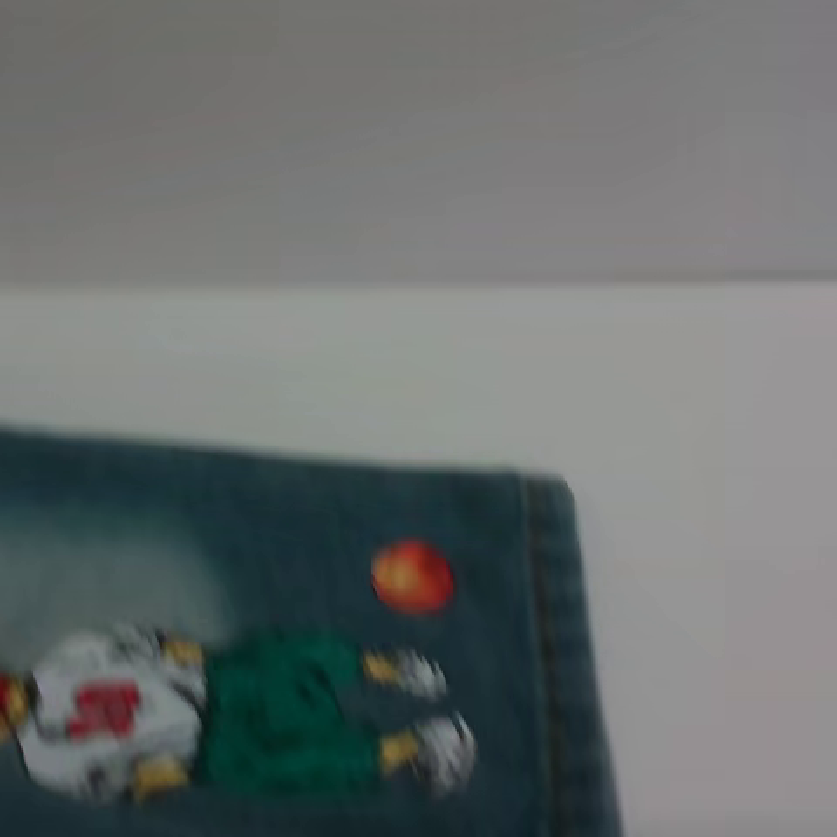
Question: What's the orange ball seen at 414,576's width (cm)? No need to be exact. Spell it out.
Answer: three centimetres

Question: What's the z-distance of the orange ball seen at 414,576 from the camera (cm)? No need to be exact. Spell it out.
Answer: thirty-six centimetres

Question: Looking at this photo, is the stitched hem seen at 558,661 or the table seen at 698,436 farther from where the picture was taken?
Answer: the table

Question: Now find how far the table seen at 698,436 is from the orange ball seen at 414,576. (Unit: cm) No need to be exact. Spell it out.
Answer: thirteen centimetres

